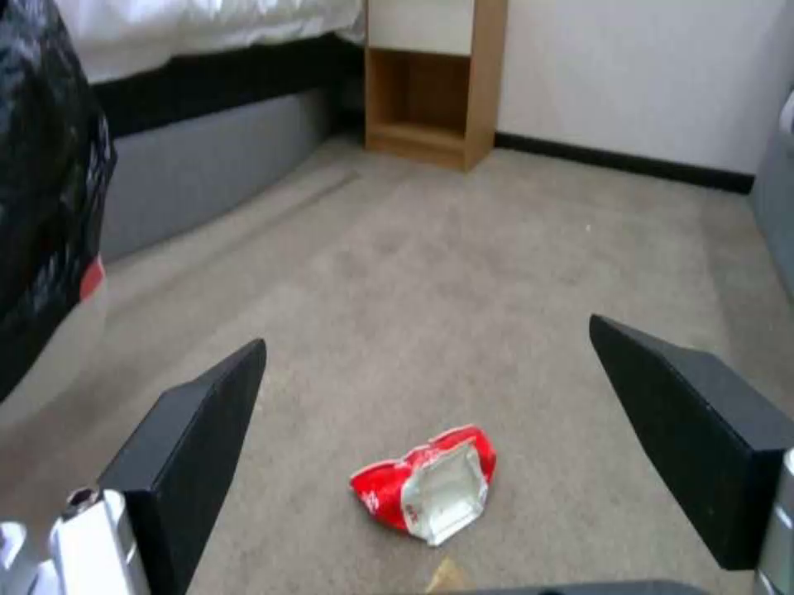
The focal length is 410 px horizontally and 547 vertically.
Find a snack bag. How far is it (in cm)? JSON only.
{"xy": [431, 492], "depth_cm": 44.3}
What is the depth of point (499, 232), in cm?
104.2
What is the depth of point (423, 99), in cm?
164.8
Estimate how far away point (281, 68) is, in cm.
117.7
